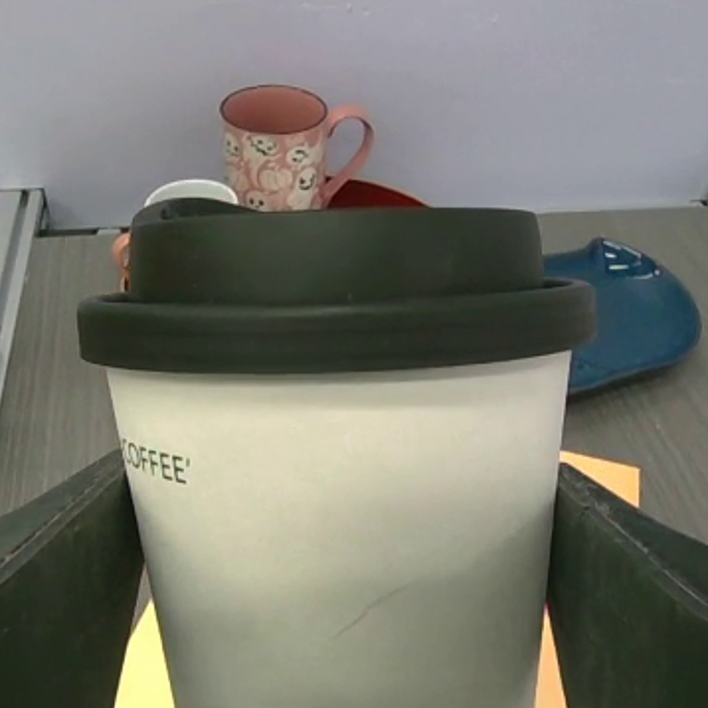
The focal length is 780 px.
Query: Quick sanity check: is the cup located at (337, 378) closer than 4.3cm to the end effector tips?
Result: no
